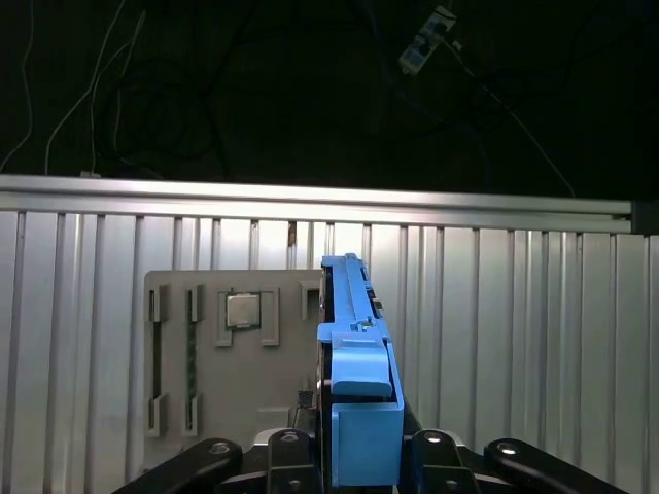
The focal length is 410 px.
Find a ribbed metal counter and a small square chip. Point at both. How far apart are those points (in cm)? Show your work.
Ribbed metal counter: pixel (515, 329), depth ≈ 44.2 cm
Small square chip: pixel (242, 307), depth ≈ 40.8 cm
Difference in the image plane ≈ 29.1 cm
Depth difference = 44.2 - 40.8 = 3.4 cm
Total distance = √(difference in the image plane² + depth difference²) = √(29.1² + 3.4²) = 29.3 cm
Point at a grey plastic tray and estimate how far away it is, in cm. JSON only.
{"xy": [186, 351], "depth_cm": 39.3}
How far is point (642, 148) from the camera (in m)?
1.298
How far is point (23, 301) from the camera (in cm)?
41.2
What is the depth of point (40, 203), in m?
0.416
